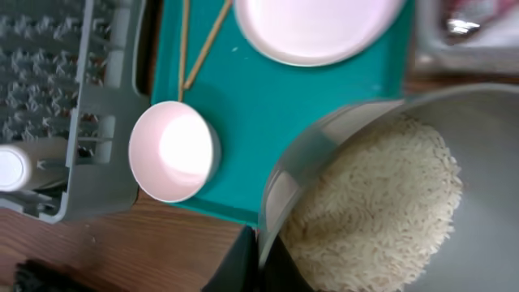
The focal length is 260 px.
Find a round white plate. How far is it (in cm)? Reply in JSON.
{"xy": [316, 25], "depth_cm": 29.8}
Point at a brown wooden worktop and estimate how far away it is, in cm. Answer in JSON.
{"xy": [122, 251], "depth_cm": 39.4}
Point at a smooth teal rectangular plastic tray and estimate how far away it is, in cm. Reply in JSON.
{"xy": [268, 106], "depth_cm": 32.2}
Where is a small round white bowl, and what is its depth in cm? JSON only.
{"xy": [172, 152], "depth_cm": 35.1}
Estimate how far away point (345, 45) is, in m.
0.282
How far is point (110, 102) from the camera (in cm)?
32.2
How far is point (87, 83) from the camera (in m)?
0.292
